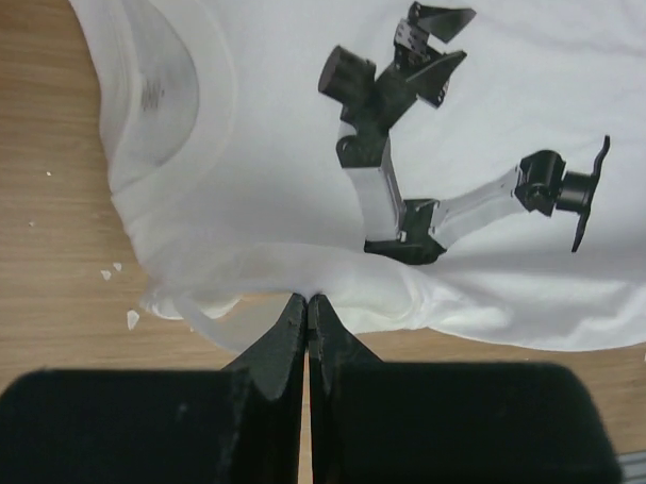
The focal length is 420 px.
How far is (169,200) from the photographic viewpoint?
1.008ft

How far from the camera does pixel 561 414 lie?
1.27 inches

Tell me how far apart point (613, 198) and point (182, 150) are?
1.374ft

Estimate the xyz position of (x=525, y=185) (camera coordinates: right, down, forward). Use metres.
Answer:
(0.189, -0.053, 0.392)

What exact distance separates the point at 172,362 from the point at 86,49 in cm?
24.0

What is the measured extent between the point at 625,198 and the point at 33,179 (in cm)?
53.1

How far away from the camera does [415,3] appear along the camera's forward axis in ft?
1.030

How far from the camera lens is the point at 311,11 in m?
0.296

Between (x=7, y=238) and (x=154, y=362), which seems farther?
(x=154, y=362)

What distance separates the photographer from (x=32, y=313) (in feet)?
0.994

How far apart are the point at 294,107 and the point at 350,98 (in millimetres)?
45

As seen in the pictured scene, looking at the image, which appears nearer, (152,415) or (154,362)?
(152,415)

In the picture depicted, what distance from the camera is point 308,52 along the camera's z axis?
304mm

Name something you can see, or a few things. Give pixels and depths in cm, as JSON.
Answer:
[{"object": "collar", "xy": [158, 96], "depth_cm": 28.5}, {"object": "white t-shirt", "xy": [510, 51], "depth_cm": 34.8}]

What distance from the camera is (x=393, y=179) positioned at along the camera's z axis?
35.2 cm

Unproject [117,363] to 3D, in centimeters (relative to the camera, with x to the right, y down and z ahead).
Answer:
(-16.6, 9.8, 33.2)

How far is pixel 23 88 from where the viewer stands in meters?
0.263

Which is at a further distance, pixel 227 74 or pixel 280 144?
pixel 280 144
